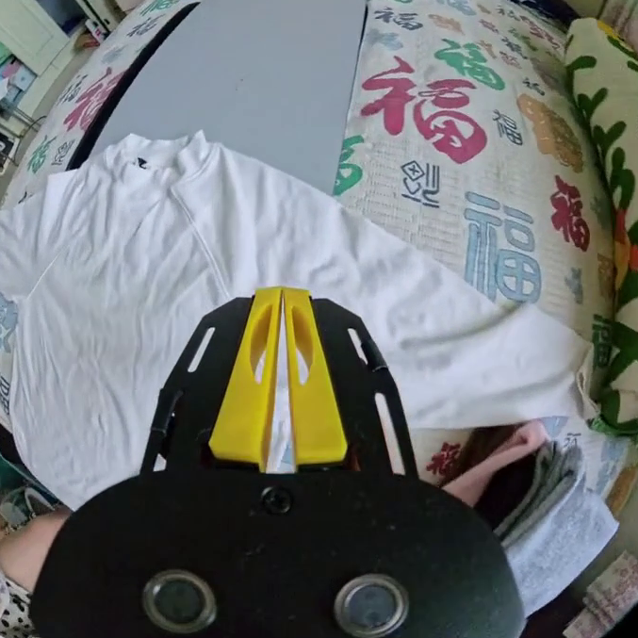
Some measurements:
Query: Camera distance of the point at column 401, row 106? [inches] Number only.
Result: 13.7
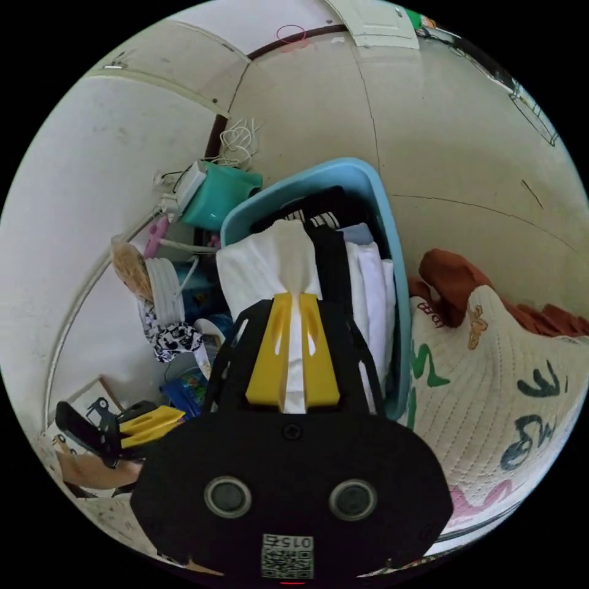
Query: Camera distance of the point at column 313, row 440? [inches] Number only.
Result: 1.7
